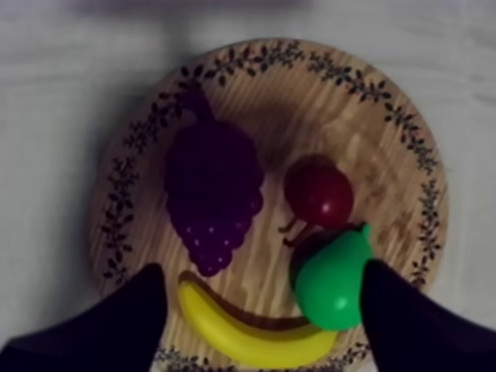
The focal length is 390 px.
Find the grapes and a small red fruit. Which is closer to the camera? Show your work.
Grapes: at (212, 193), depth: about 23.0 cm
Small red fruit: at (320, 191), depth: about 25.9 cm
Depths: 23.0 < 25.9
Closer: grapes
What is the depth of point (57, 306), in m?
0.259
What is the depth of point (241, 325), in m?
0.275
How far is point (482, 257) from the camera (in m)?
0.372
